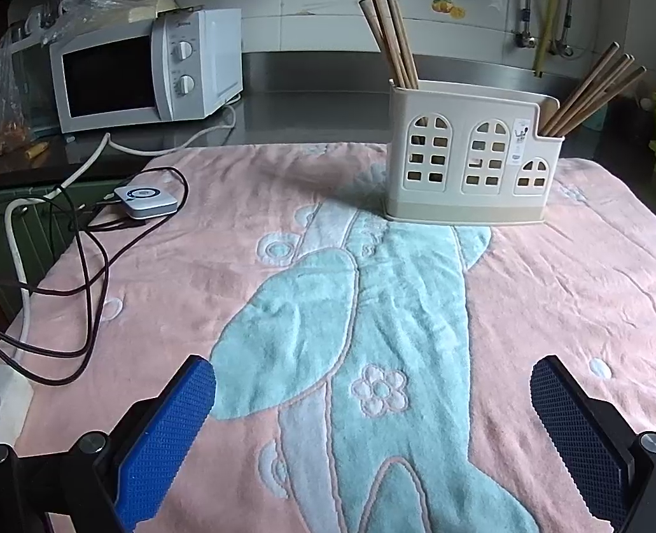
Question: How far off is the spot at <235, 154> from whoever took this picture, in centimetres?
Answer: 58.8

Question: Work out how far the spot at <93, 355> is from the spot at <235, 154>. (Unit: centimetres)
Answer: 40.7

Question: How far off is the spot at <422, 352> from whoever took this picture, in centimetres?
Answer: 27.1

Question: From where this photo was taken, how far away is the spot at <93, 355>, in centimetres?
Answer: 26.4

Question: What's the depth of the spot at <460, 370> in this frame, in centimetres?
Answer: 25.6

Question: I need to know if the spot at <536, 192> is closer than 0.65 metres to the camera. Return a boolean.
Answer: true

